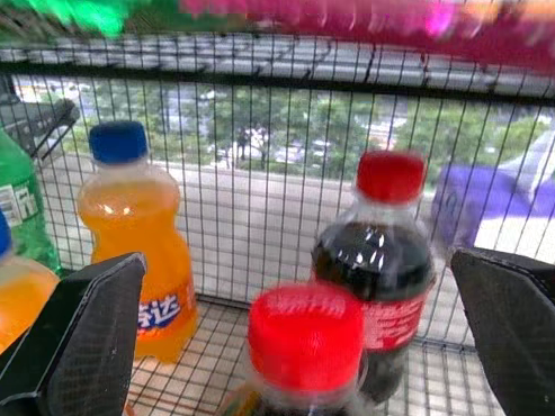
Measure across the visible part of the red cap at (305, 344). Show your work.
Real size ≈ 3.2 cm
Edge pixels: (248, 344), (364, 344)
Size in pixels = 364 - 248 = 116 px
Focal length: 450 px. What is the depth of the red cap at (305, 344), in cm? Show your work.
Depth = focal length × real size / size in pixels = 450 × 3.2 / 116 = 12.4 cm
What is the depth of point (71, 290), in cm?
7.6
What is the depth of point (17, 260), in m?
0.171
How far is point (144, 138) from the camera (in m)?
0.254
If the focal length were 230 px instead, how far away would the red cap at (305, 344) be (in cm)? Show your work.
Depth = focal length × real size / size in pixels = 230 × 3.2 / 116 = 6.3 cm
